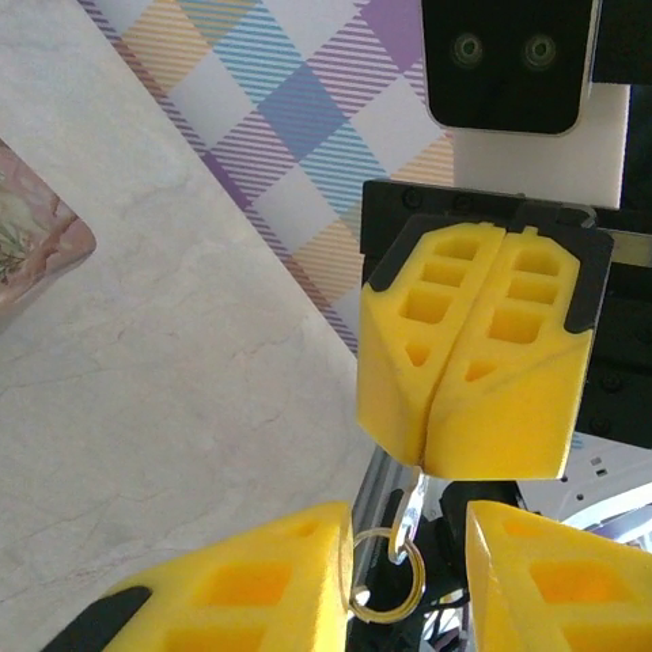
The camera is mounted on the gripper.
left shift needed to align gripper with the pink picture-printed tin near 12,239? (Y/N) Y
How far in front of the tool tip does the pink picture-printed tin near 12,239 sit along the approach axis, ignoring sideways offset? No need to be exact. 173 millimetres
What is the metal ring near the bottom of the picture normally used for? A ring of this kind is normally used for holding keys or small tags together.
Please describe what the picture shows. The picture shows yellow and black robotic gripper fingers, with a metal ring hanging near them, beside a pale marbled surface and a multicoloured checked fabric, with part of a pinkish printed object at the left edge.
